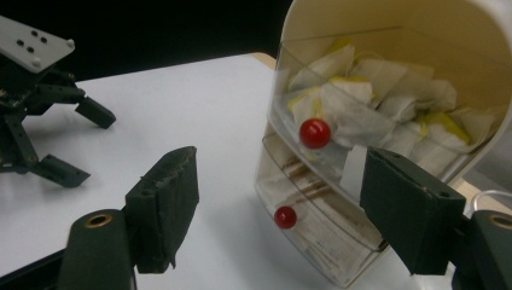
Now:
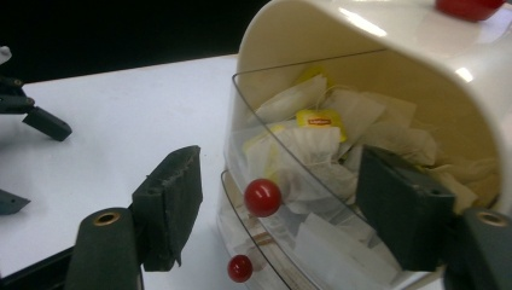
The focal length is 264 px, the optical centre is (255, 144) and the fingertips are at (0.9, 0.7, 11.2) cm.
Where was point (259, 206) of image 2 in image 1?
[314, 139]
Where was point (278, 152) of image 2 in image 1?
[321, 103]
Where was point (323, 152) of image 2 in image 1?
[359, 102]
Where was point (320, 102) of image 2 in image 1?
[348, 70]
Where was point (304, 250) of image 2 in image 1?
[350, 178]
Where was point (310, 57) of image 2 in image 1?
[339, 30]
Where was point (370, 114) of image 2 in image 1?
[394, 74]
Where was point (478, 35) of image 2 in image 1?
out of view
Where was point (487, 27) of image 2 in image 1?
out of view
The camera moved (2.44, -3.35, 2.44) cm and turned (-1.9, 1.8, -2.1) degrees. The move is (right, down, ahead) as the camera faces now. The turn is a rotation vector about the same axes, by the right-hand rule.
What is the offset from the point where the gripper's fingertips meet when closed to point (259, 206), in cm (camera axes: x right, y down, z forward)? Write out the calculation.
In image 1: (314, 139)
Lens distortion: small
Corrected for the turn = (314, 139) rotated by (1.9, -1.8, 2.1) degrees = (306, 132)
Shift in y = 132 - 206 = -74 px
Pixels from centre = 132 - 144 = -12 px
Depth = (focal length * move down - pixels from centre * move ahead) / shift = (264 * (-3.35) - (-12) * 2.44) / (-74) = (-884.4 - (-29.28)) / (-74) = -855.12 / (-74) = 11.6 cm
Right of the camera = (x - centre x) * depth / focal length = (259 - 255) * 11.6 / 264 = 0.2 cm
Down from the camera = (y - centre y) * depth / focal length = (206 - 144) * 11.6 / 264 = 2.7 cm
From the fingertips = (right, down, depth) - fingertips = (0.2, 2.7, 11.6) - (0.9, 0.7, 11.2) = (-0.7, 2.0, 0.4) cm
Would the fingertips close on that exact spot? no
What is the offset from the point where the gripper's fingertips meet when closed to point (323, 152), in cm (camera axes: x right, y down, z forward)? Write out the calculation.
In image 1: (359, 102)
Lens distortion: small
Corrected for the turn = (359, 102) rotated by (1.9, -1.8, 2.1) degrees = (352, 97)
Shift in y = 97 - 152 = -55 px
Pixels from centre = 97 - 144 = -47 px
Depth = (focal length * move down - pixels from centre * move ahead) / shift = (264 * (-3.35) - (-47) * 2.44) / (-55) = (-884.4 - (-114.68)) / (-55) = -769.72 / (-55) = 14.0 cm
Right of the camera = (x - centre x) * depth / focal length = (323 - 255) * 14.0 / 264 = 3.6 cm
Down from the camera = (y - centre y) * depth / focal length = (152 - 144) * 14.0 / 264 = 0.4 cm
From the fingertips = (right, down, depth) - fingertips = (3.6, 0.4, 14.0) - (0.9, 0.7, 11.2) = (2.7, -0.3, 2.8) cm
Would the fingertips close on that exact spot? no
